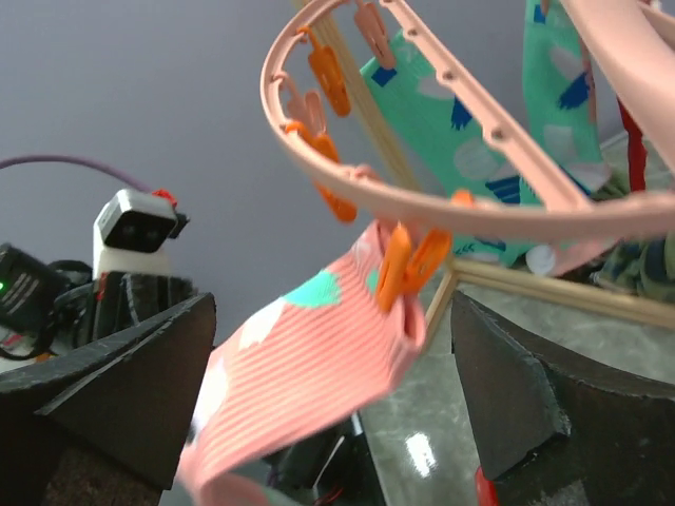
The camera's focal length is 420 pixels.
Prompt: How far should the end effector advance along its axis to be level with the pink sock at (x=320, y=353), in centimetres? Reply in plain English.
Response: In the gripper's forward direction, the gap from the tips to the pink sock at (x=320, y=353) measures 2.4 centimetres.

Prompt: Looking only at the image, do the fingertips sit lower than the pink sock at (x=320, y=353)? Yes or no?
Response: No.

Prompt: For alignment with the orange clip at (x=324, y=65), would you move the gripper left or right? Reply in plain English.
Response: In the photo, the orange clip at (x=324, y=65) is found to the left of the gripper.

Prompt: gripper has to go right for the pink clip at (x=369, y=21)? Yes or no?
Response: Yes.

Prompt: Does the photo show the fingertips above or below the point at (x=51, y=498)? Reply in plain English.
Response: In the photo, the fingertips are above the point at (x=51, y=498).

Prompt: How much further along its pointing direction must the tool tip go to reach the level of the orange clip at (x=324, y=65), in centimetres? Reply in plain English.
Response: The forward distance from the fingertips along the approach axis to the orange clip at (x=324, y=65) is 22.3 centimetres.

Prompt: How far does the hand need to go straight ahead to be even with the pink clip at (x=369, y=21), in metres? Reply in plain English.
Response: Along the tool axis, the pink clip at (x=369, y=21) sits beyond the tool tip by 0.306 metres.

